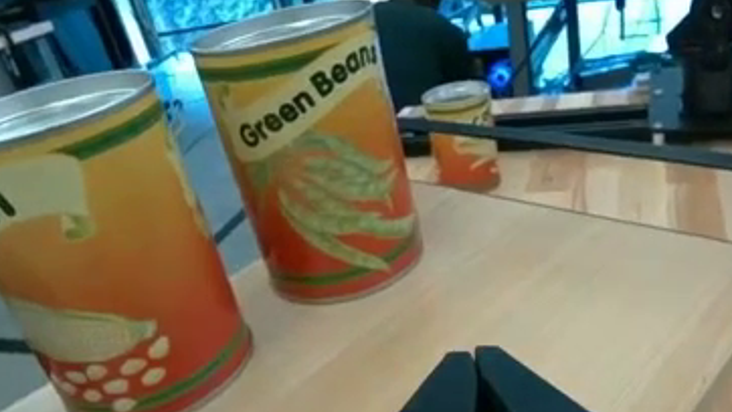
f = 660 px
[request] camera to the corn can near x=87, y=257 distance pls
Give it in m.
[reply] Estimated at 0.184 meters.
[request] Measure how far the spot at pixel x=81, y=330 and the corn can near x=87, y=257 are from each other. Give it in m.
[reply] approx 0.024 meters
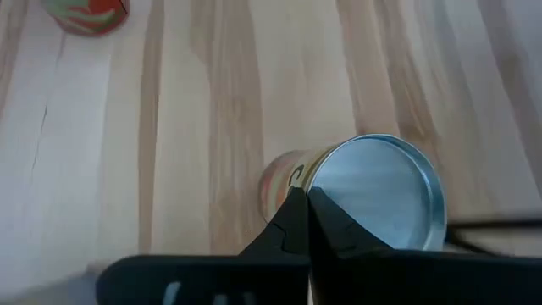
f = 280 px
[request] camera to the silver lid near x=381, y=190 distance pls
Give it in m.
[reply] Estimated at 0.122 meters.
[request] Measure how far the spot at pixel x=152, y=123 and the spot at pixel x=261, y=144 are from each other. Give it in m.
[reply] approx 0.096 meters
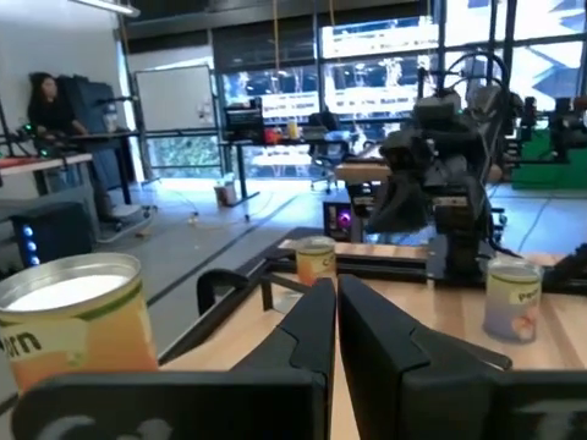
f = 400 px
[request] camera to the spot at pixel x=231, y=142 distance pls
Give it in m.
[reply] Estimated at 4.562 meters.
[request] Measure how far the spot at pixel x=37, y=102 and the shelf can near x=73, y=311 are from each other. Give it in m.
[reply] approx 4.697 meters
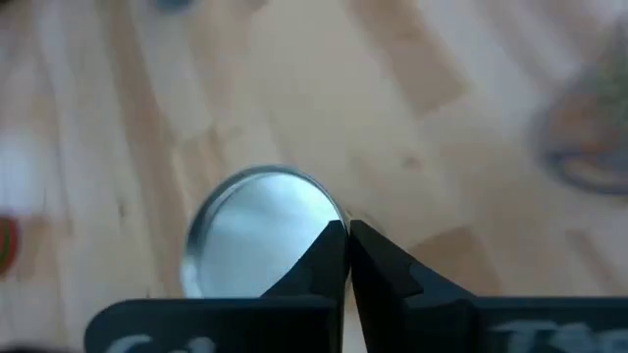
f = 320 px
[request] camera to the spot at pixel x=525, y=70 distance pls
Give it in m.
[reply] Estimated at 0.203 meters.
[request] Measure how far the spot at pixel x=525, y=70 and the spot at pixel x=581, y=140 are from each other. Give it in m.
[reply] approx 0.055 meters
